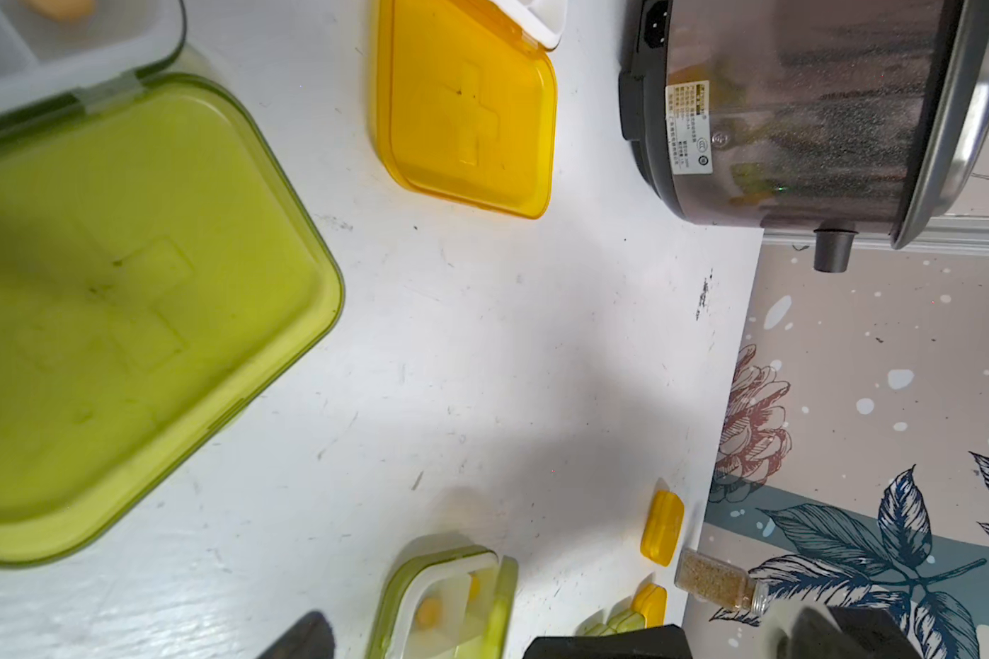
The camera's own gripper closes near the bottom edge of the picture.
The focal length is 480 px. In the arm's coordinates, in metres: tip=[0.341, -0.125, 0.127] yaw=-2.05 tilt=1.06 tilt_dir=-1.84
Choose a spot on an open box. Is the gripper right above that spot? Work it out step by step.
Open box: at (88, 312)
Going straight down, the gripper lands at: (248, 482)
Offset right in the picture ≈ -0.027 m
Offset up in the picture ≈ 0.055 m
Picture right, in the arm's axes = (cos(yaw), sin(yaw)) = (cos(-2.05), sin(-2.05)) = (-0.461, -0.887)
Picture up, in the arm's axes = (-sin(yaw), cos(yaw)) = (0.887, -0.461)
Move = offset right · picture right + offset up · picture up = -0.027 · (-0.461, -0.887) + 0.055 · (0.887, -0.461) = (0.061, -0.001) m
Target = tip + move = (0.341, -0.125) + (0.061, -0.001) = (0.402, -0.126) m
Distance to move = √(0.061² + (-0.001)²) = 0.061 m
Lined up (within 0.02 m)? 0.061 ≥ 0.02, so no
